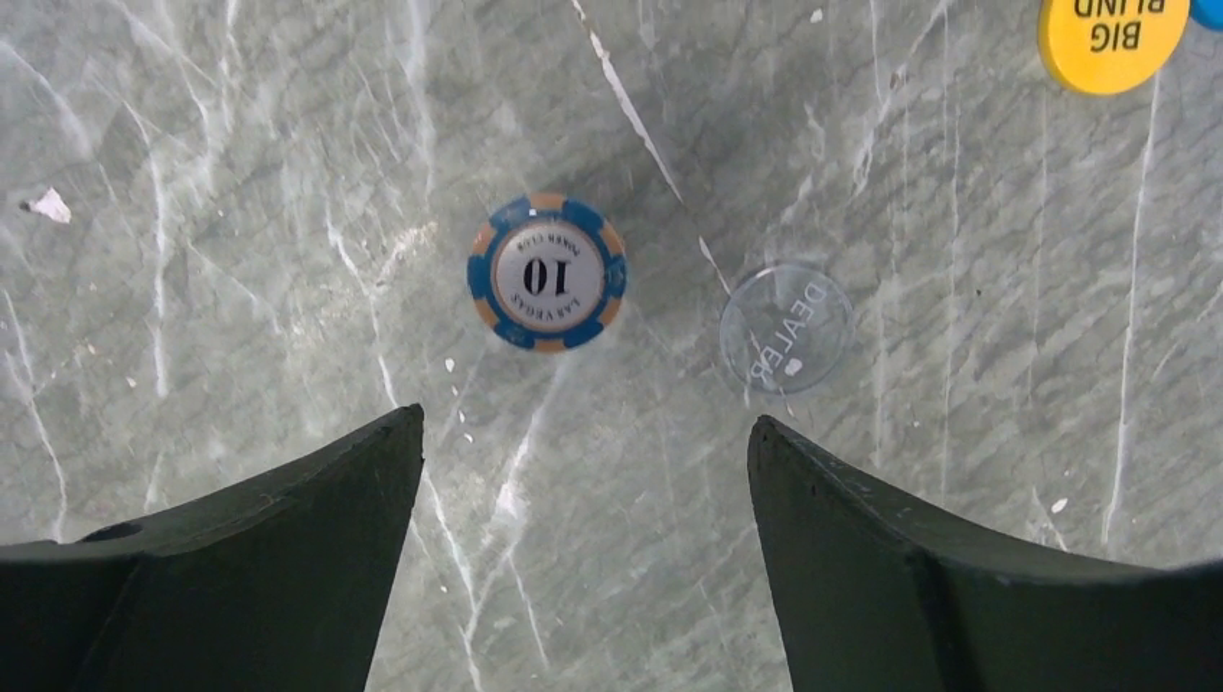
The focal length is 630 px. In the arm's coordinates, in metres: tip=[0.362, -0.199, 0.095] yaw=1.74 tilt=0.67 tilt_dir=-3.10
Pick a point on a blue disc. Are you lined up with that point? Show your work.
Blue disc: pixel (545, 263)
Spot straight below the gripper: (572, 348)
Gap right in the picture ≈ -0.009 m
Gap up in the picture ≈ 0.037 m
Picture right, in the arm's axes = (cos(yaw), sin(yaw)) = (cos(1.74), sin(1.74)) = (-0.168, 0.986)
Picture up, in the arm's axes = (-sin(yaw), cos(yaw)) = (-0.986, -0.168)
Move = gap right × picture right + gap up × picture up = -0.009 × (-0.168, 0.986) + 0.037 × (-0.986, -0.168) = (-0.035, -0.015) m
New position = tip + move = (0.362, -0.199) + (-0.035, -0.015) = (0.327, -0.214) m
Length of the move = √((-0.035)² + (-0.015)²) = 0.038 m
Lined up (within 0.02 m)? 0.038 ≥ 0.02, so no
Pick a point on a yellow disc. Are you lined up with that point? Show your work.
Yellow disc: pixel (1109, 39)
Spot straight below the gripper: (572, 348)
Gap right in the picture ≈ 0.184 m
Gap up in the picture ≈ 0.109 m
Picture right, in the arm's axes = (cos(yaw), sin(yaw)) = (cos(1.74), sin(1.74)) = (-0.168, 0.986)
Picture up, in the arm's axes = (-sin(yaw), cos(yaw)) = (-0.986, -0.168)
Move = gap right × picture right + gap up × picture up = 0.184 × (-0.168, 0.986) + 0.109 × (-0.986, -0.168) = (-0.138, 0.163) m
New position = tip + move = (0.362, -0.199) + (-0.138, 0.163) = (0.224, -0.036) m
Length of the move = √((-0.138)² + 0.163²) = 0.214 m
Lined up (within 0.02 m)? 0.214 ≥ 0.02, so no
